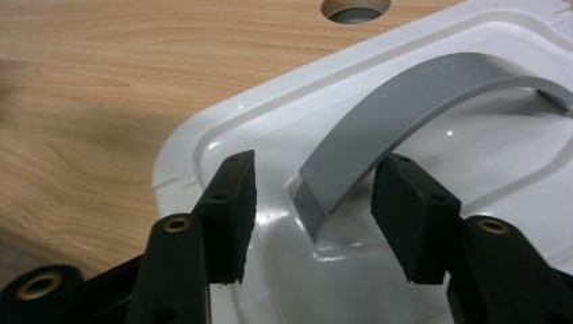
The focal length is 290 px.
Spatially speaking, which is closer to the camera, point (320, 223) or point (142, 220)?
point (320, 223)

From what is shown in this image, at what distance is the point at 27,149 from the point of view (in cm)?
18.8

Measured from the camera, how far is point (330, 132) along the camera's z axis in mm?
111

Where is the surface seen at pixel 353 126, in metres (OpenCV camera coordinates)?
(0.024, -0.013, 0.106)

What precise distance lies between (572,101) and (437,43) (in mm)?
77

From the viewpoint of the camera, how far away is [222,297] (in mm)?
118

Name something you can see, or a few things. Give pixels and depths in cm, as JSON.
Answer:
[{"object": "curved grey handle", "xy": [406, 95], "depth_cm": 10.1}]

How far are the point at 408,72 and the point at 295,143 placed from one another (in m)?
0.065

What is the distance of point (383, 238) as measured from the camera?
0.392ft

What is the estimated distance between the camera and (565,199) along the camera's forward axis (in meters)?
0.115

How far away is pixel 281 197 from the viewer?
13.8cm

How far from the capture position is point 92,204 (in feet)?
0.507

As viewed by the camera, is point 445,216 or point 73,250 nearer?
point 445,216

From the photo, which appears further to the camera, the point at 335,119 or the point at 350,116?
the point at 335,119

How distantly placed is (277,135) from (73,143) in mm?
131

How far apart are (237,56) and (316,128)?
0.090 meters

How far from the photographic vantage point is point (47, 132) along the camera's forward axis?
0.634ft

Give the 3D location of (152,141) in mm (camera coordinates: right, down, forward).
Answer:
(-79, -12, 173)
